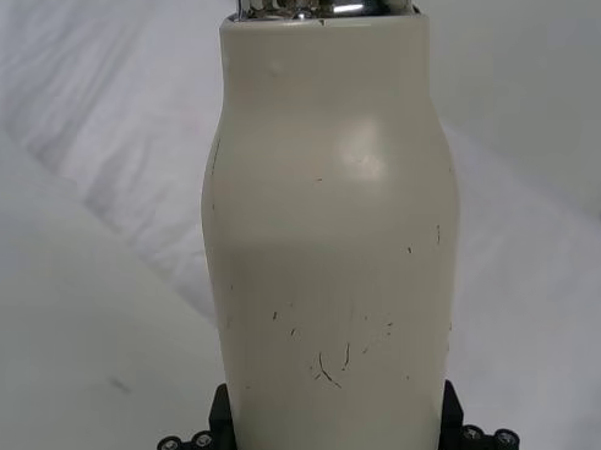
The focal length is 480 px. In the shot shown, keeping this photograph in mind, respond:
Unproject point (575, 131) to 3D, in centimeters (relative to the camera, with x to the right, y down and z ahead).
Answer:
(35.6, -12.1, 61.1)

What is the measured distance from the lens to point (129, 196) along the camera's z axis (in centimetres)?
65.1

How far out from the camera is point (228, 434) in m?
0.150

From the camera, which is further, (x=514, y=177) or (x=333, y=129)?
(x=514, y=177)

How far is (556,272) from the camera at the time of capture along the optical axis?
44.3cm

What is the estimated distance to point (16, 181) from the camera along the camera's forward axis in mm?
591

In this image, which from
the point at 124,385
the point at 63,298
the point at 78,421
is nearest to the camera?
the point at 78,421

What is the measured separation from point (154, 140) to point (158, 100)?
2.03 inches

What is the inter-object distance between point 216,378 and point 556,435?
1.065 ft

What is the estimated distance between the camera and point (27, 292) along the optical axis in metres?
0.409

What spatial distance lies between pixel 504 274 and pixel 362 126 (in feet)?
1.346

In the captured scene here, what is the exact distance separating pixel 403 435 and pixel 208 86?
1.809 feet

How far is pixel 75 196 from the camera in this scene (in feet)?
2.089

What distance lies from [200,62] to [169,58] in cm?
4.8

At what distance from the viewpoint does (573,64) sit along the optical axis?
23.54 inches

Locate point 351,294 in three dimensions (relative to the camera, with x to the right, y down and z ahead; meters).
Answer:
(0.012, 0.016, 0.110)

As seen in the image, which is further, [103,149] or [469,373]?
[103,149]

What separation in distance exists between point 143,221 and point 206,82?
19.7 cm

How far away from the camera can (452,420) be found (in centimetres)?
14.9

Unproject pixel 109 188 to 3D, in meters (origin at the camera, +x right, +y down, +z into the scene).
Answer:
(-0.259, -0.049, 0.664)

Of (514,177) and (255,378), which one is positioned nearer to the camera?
(255,378)

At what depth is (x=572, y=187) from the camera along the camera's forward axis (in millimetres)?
619

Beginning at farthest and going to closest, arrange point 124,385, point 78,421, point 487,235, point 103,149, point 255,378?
point 103,149, point 487,235, point 124,385, point 78,421, point 255,378
